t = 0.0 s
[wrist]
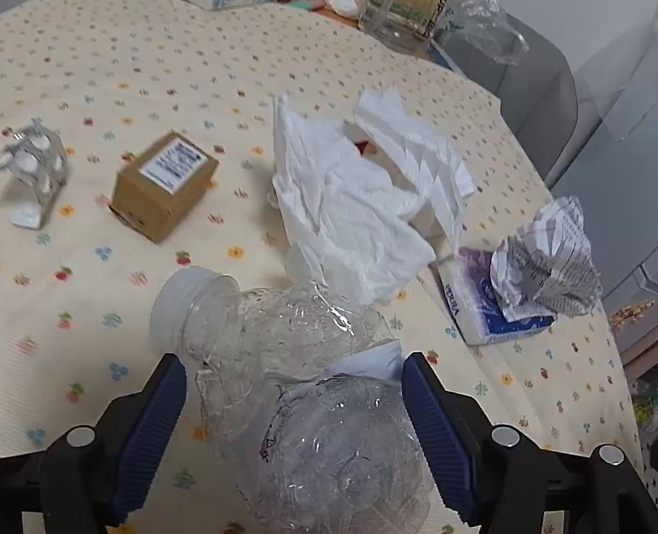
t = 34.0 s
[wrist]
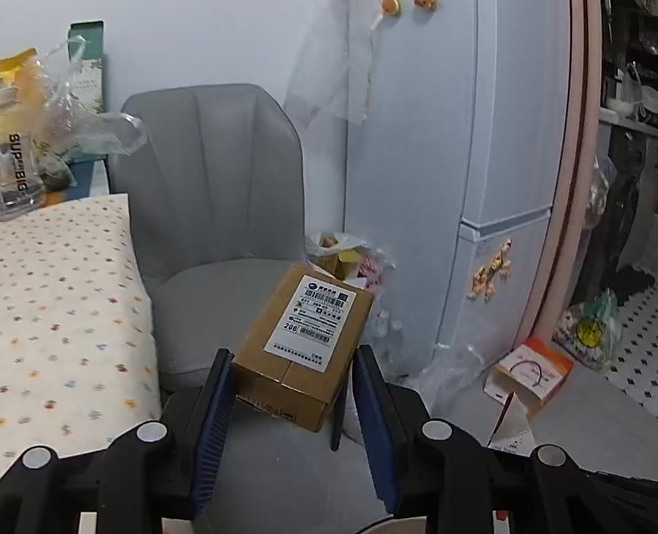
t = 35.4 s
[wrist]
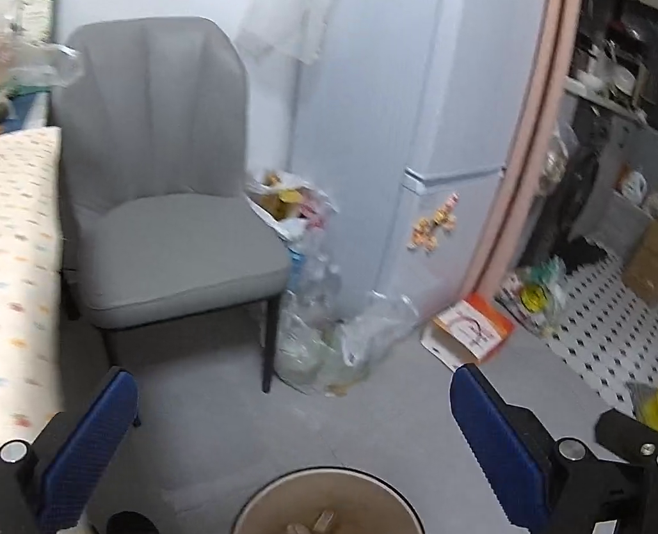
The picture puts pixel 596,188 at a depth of 1930 millimeters.
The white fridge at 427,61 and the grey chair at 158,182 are 715 millimeters apart.
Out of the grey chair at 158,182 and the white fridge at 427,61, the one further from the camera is the grey chair.
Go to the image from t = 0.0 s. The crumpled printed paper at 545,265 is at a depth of 184 millimeters.
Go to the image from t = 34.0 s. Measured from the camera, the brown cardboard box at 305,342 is 119 millimeters away.
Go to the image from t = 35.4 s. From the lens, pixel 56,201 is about 351 millimeters away.
